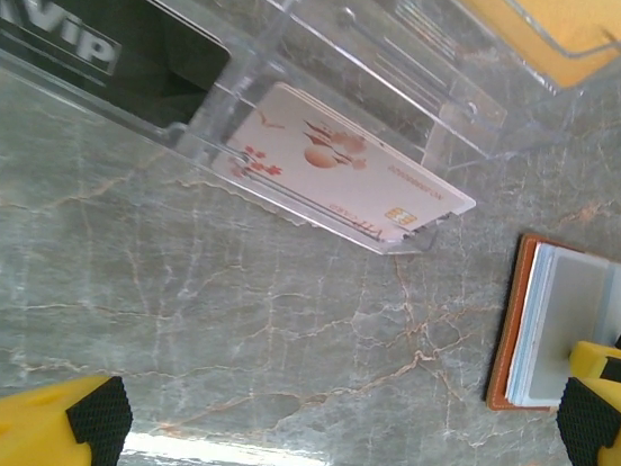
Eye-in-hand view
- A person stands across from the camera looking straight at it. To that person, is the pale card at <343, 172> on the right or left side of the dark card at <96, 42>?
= left
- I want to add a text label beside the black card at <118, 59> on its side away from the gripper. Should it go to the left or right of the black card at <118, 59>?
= left
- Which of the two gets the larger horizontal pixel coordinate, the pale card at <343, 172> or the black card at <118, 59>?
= the pale card
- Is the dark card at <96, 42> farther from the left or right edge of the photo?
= right
